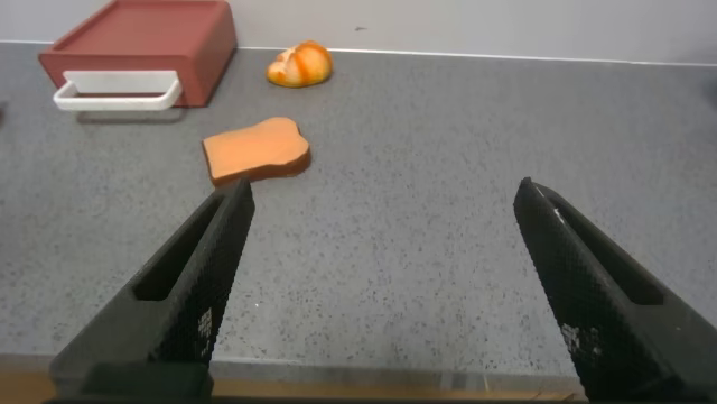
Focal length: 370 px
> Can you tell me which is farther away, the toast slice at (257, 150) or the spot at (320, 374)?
the toast slice at (257, 150)
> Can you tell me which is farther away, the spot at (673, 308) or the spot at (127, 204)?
the spot at (127, 204)
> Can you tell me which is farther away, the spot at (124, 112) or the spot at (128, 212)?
the spot at (124, 112)
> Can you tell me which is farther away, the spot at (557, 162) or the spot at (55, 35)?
the spot at (55, 35)
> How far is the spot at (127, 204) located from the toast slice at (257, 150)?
approx. 15.1 cm
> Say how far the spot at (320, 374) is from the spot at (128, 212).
approx. 26.8 cm
